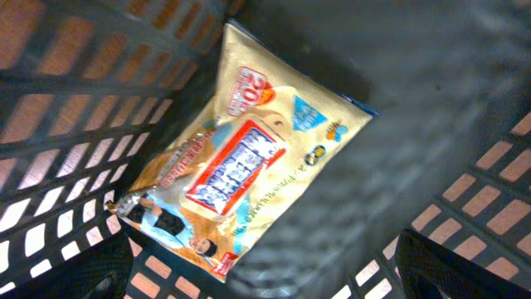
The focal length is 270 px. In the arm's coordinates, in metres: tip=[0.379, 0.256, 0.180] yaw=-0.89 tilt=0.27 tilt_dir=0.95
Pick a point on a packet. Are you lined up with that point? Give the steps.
Packet: pixel (212, 191)
Spot straight below the gripper: (276, 160)
Gap right in the picture ≈ -0.053 m
Gap up in the picture ≈ -0.028 m
Picture right, in the arm's axes = (cos(yaw), sin(yaw)) = (cos(-0.89), sin(-0.89)) = (0.629, -0.777)
Picture up, in the arm's axes = (-sin(yaw), cos(yaw)) = (0.777, 0.629)
Move = gap right · picture right + gap up · picture up = -0.053 · (0.629, -0.777) + (-0.028) · (0.777, 0.629) = (-0.055, 0.024) m
New position = tip + move = (0.379, 0.256) + (-0.055, 0.024) = (0.324, 0.280) m
Distance to move = √((-0.055)² + 0.024²) = 0.060 m
Lined up (within 0.02 m)? 0.060 ≥ 0.02, so no
